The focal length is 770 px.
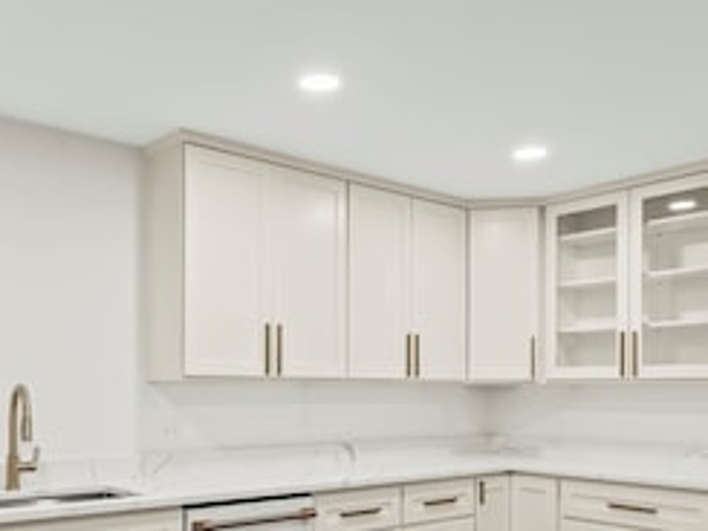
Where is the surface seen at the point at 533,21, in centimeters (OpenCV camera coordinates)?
(53, -71, 248)

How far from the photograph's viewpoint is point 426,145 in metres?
3.67

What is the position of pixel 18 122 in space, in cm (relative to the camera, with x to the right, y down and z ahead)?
(-140, -57, 323)

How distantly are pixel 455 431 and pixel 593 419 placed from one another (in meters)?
0.84

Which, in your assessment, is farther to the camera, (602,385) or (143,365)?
(602,385)

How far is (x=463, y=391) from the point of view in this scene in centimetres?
493

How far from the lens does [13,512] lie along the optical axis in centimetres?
233

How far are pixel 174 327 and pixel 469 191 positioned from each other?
199cm

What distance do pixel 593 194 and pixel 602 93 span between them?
143cm

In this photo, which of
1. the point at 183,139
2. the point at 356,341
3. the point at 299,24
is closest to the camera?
the point at 299,24

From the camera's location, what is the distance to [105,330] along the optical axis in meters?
3.35

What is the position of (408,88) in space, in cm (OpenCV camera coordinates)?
(19, -63, 298)

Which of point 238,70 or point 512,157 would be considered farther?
point 512,157

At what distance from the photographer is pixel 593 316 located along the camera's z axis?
14.8 feet

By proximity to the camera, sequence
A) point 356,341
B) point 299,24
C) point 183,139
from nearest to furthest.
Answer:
point 299,24 < point 183,139 < point 356,341

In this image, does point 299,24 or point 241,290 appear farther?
point 241,290

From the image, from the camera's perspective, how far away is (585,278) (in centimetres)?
450

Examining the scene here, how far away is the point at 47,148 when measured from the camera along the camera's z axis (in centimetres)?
329

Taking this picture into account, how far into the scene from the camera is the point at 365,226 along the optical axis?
13.4 ft

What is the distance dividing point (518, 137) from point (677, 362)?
1.50m

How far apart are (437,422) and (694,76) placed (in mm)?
2549

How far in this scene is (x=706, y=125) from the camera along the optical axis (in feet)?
11.3

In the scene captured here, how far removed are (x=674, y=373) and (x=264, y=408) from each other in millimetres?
2080
